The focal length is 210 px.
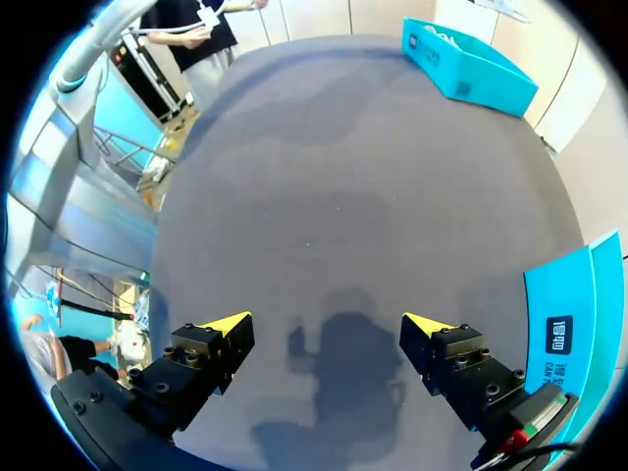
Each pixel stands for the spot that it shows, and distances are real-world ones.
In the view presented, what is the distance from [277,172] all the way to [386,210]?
17.7 cm

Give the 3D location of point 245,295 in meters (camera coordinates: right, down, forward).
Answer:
(-0.108, 0.072, 0.252)

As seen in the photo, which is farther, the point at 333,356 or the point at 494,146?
the point at 494,146

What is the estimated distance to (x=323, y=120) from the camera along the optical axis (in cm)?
33.7

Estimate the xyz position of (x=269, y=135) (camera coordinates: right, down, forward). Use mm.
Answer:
(-109, -197, 340)

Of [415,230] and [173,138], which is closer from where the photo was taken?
[415,230]

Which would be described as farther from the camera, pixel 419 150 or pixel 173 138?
pixel 173 138

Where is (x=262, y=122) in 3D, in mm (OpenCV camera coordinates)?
(-133, -244, 357)

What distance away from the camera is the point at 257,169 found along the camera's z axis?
12.42 inches

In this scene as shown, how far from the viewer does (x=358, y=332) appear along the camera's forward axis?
0.225 meters

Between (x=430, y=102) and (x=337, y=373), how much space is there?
52.6cm

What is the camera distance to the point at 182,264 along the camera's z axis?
0.277 meters

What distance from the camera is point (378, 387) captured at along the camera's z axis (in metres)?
0.200

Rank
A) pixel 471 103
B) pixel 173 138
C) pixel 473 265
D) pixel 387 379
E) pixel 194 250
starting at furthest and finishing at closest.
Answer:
pixel 173 138, pixel 471 103, pixel 194 250, pixel 473 265, pixel 387 379

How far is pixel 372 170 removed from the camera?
291 millimetres

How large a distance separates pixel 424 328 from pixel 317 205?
223mm

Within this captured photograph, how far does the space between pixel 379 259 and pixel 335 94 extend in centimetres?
36.0

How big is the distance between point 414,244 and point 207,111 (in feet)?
1.955

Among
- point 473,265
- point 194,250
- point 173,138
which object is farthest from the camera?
point 173,138

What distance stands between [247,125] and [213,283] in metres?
0.319

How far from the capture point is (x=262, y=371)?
0.219 m

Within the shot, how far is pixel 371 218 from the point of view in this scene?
26.7 centimetres

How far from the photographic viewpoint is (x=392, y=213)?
0.267m
